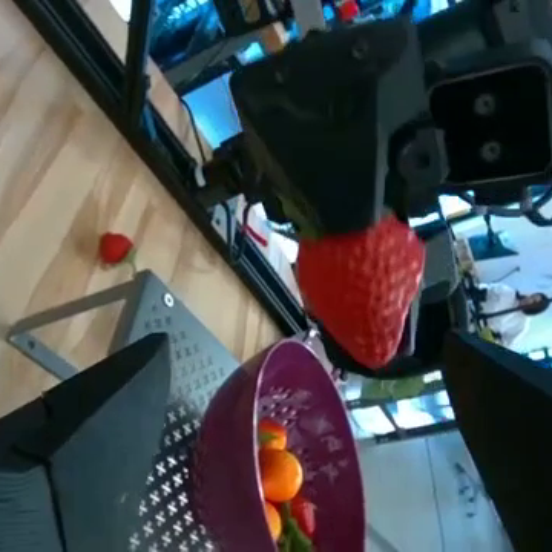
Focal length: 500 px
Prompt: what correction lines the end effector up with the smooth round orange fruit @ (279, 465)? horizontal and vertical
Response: Left: 0.6cm, then down: 16.1cm.

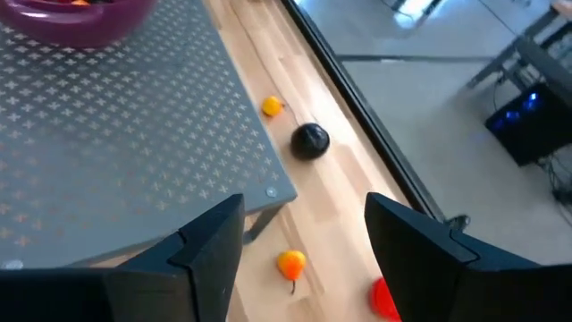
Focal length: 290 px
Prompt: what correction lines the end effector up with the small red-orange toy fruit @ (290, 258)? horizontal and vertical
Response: Left: 0.4cm, then down: 17.6cm.

